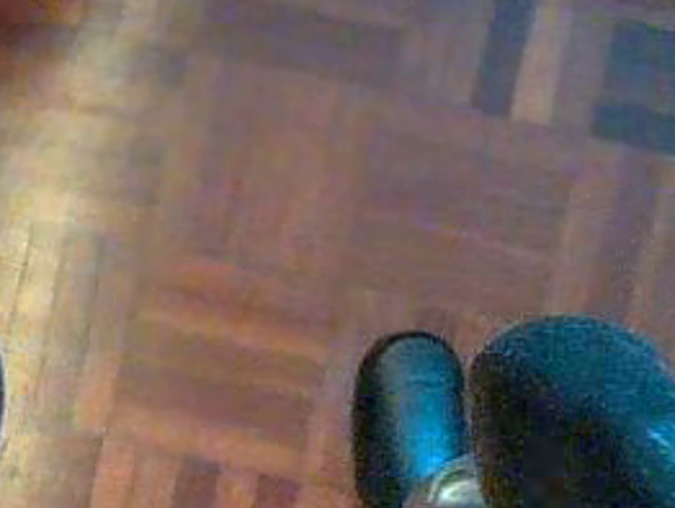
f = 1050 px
- camera to the point at x=624, y=14 distance pls
In inches, please.
= 27.2
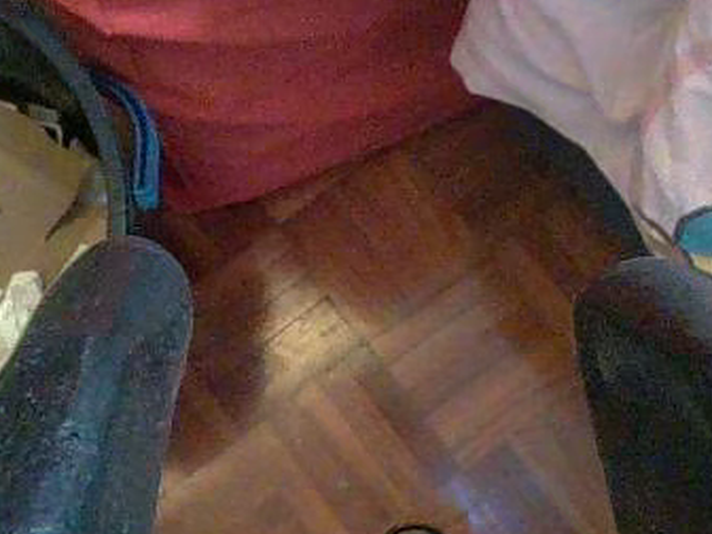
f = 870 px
- camera to the wooden floor @ x=337, y=378 distance pls
In inches, please.
= 26.9
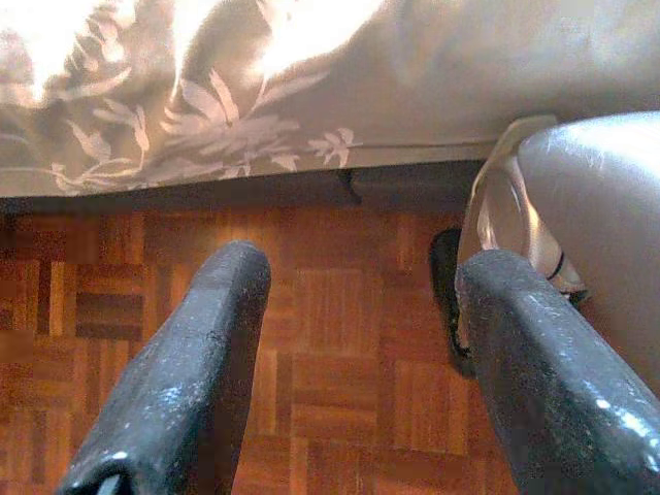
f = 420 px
- camera to the wooden parquet floor @ x=309, y=350 distance pls
In inches, please.
= 26.7
